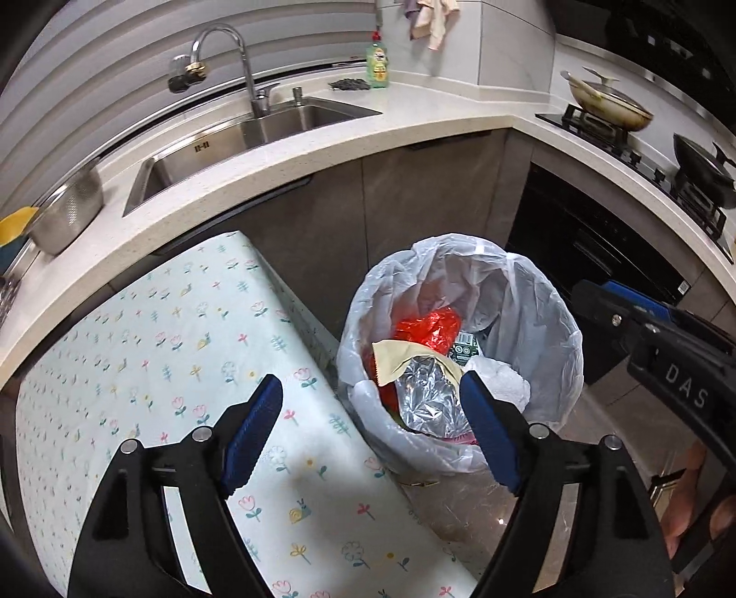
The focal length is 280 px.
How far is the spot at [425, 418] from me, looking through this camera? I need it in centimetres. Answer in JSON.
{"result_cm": 24.8}
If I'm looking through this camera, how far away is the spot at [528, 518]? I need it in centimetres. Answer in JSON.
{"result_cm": 4.1}
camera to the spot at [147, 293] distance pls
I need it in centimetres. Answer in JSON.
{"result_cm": 31.7}
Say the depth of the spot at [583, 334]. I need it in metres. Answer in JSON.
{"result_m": 0.771}
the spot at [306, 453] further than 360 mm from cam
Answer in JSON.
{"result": false}
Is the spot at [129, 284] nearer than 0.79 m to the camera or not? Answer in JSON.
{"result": true}
